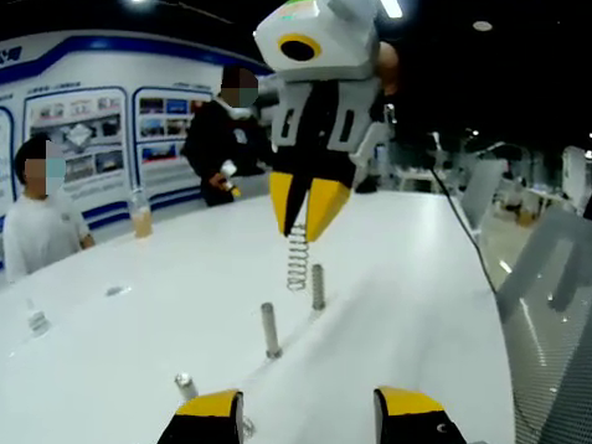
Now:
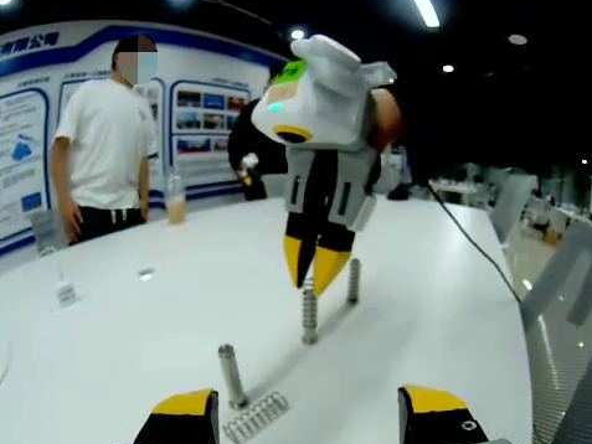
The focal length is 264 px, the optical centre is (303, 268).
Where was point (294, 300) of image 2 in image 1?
[262, 310]
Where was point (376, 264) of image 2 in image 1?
[345, 263]
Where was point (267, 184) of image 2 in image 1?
[238, 186]
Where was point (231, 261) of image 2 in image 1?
[198, 272]
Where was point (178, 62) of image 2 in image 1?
[139, 69]
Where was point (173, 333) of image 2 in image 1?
[143, 355]
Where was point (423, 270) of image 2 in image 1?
[394, 265]
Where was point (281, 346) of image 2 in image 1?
[249, 361]
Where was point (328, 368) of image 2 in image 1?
[299, 381]
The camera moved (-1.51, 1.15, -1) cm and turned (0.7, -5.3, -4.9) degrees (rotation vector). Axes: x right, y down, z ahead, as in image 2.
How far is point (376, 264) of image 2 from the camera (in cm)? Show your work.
Match in image 1: (345, 263)
Lens distortion: small
With the camera's turn undone = (345, 263) rotated by (-0.7, 5.3, 4.9) degrees = (371, 271)
Shift in y = 271 - 264 = 7 px, too small to triangulate
Depth by eye ≈ 47.1 cm
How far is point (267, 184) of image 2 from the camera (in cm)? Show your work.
Match in image 1: (238, 186)
Lens distortion: small
With the camera's turn undone = (238, 186) rotated by (-0.7, 5.3, 4.9) degrees = (270, 187)
Shift in x = 270 - 267 = 3 px, too small to triangulate
Depth by eye ≈ 150.4 cm
